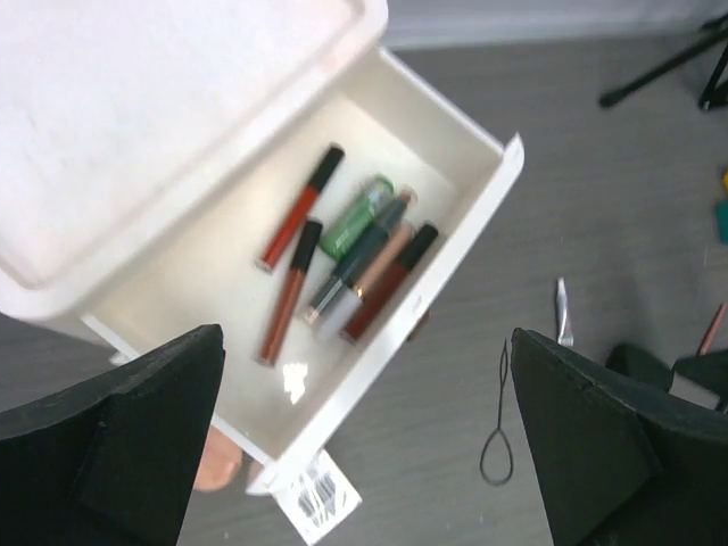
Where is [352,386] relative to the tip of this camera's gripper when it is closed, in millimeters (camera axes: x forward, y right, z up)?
(119, -7, -43)

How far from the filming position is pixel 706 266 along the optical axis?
0.58m

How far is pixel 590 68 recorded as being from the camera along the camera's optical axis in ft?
2.07

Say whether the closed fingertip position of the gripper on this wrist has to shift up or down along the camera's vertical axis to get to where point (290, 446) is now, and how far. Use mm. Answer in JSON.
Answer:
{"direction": "down", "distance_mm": 72}

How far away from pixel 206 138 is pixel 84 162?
63 mm

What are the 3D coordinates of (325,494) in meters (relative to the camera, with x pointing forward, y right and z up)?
(0.413, -0.032, -0.187)

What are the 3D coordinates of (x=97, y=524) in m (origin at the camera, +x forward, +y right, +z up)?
(0.082, -0.045, -0.042)

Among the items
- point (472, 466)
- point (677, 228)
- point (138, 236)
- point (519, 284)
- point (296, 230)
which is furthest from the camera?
point (677, 228)

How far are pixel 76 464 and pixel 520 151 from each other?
305 millimetres

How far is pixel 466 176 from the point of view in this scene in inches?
14.18

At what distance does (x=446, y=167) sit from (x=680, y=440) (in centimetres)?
31.9

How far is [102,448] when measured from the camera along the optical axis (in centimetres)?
8.4

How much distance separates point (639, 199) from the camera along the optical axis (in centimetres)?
59.2

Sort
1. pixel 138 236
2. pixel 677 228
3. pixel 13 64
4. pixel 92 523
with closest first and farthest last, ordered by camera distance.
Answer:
pixel 92 523 < pixel 138 236 < pixel 13 64 < pixel 677 228

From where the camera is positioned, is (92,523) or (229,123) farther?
(229,123)

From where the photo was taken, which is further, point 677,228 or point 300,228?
point 677,228

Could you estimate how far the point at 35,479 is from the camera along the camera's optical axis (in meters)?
0.07

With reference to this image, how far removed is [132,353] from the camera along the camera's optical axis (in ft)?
0.82

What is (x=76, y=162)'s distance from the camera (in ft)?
0.84

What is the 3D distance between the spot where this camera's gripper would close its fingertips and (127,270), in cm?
15.7

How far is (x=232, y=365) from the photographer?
0.32 metres

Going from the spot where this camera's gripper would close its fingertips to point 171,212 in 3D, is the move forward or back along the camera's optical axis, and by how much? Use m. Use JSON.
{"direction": "forward", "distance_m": 0.101}

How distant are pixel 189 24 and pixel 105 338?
184 mm

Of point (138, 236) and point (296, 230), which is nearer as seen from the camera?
point (138, 236)

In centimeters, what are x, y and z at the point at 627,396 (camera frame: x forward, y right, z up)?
(8.7, 4.7, -2.2)

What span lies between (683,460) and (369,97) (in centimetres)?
33.7

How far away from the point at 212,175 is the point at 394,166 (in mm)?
158
